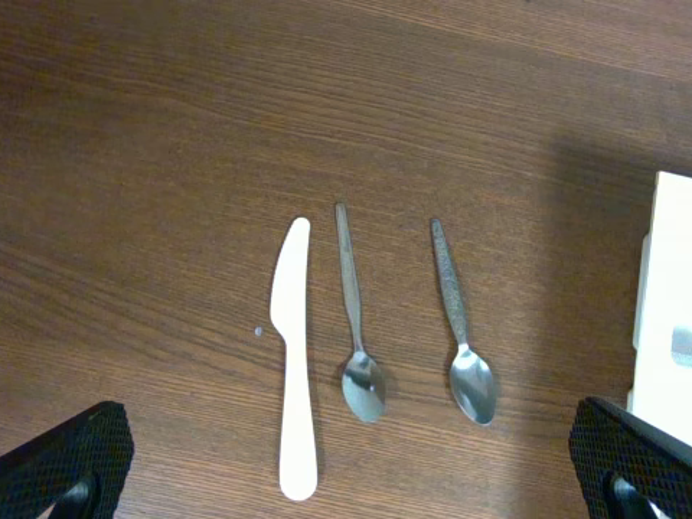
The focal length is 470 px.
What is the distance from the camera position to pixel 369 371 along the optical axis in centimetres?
29.7

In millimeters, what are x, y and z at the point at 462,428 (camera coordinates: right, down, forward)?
(73, 107, 292)

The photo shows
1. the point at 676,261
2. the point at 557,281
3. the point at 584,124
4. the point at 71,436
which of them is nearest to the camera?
the point at 71,436

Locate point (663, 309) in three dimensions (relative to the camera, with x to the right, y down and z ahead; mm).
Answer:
(179, 28, 257)

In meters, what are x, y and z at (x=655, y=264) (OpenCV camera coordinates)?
(0.176, 0.003, 0.261)

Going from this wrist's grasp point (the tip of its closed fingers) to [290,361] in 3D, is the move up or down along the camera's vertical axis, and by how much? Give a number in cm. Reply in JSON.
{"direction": "down", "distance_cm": 3.0}

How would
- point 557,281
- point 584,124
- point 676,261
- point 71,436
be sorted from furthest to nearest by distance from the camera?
point 584,124 → point 557,281 → point 676,261 → point 71,436

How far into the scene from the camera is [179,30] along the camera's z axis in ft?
1.12

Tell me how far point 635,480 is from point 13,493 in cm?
9.4

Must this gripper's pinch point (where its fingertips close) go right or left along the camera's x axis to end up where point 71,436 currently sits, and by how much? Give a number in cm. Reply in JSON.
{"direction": "left", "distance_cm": 4.7}

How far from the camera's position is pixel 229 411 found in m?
0.29

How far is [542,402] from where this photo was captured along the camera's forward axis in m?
0.30

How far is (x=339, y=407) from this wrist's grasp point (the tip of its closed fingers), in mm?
207

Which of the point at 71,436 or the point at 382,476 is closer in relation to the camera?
the point at 71,436

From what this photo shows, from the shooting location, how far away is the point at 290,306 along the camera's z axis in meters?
0.30

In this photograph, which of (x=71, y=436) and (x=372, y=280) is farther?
(x=372, y=280)

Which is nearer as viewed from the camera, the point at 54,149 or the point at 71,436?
the point at 71,436

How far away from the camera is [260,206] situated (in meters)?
0.32

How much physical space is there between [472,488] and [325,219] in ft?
0.64

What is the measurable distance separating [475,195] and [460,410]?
5.65 inches

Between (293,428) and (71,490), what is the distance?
0.22 m

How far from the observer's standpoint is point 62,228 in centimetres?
31.1

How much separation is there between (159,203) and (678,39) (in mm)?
403

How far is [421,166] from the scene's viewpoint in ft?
1.07

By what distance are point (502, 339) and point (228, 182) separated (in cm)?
21.1

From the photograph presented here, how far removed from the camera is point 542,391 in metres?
0.30

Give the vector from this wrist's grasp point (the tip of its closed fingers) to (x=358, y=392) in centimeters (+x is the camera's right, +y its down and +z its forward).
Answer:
(0.7, 5.0, 19.9)
